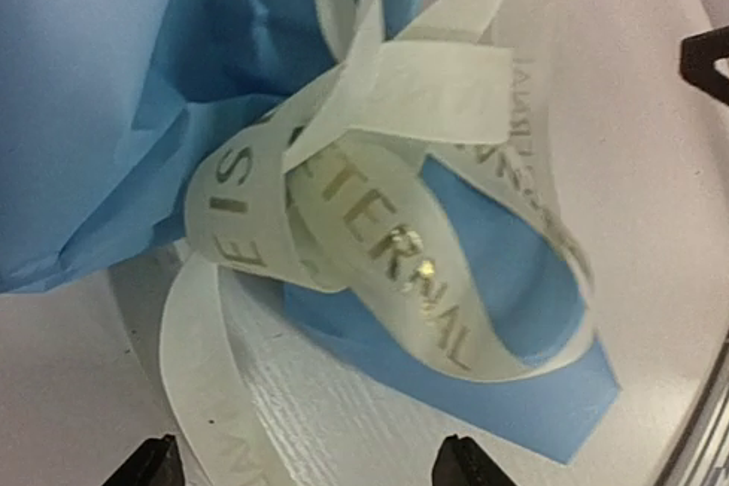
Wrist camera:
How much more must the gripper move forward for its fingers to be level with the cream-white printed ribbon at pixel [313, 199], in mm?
26 millimetres
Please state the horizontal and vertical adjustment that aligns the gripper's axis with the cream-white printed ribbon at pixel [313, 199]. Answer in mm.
left by 1 millimetre and up by 46 millimetres
